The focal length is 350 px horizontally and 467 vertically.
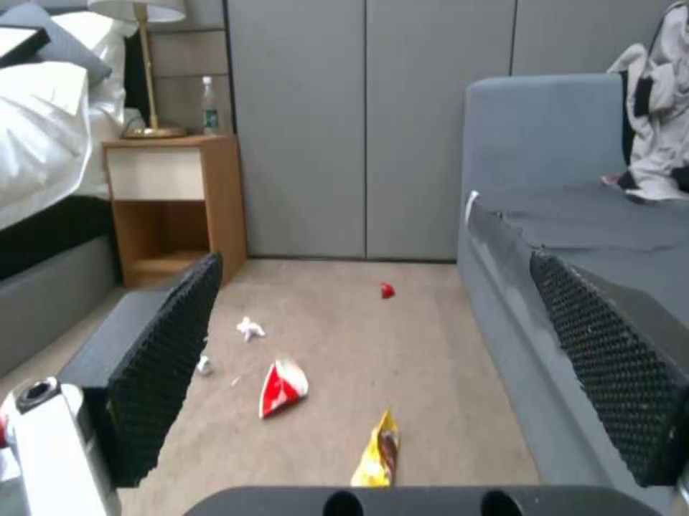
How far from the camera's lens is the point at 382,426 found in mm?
700

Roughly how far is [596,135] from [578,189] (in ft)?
0.620

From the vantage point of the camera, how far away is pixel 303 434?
2.305 feet

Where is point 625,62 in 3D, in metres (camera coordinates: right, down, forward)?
(0.922, -0.486, 1.152)

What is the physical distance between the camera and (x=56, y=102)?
991mm

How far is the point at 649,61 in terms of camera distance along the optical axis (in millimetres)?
1112

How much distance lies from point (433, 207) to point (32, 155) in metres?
1.299

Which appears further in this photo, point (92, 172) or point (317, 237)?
point (317, 237)

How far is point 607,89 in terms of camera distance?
1.141 metres

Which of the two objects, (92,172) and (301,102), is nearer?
(92,172)

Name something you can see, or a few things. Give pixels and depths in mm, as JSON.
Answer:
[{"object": "yellow wrapper", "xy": [379, 452], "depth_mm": 650}]

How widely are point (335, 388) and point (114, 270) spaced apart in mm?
992

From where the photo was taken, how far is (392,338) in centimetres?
100.4

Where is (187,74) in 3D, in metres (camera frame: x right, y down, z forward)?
(-0.642, -0.559, 1.410)

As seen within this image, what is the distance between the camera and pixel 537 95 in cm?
118.6

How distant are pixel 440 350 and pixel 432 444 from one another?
29.4 centimetres

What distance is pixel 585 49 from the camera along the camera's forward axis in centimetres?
122.8
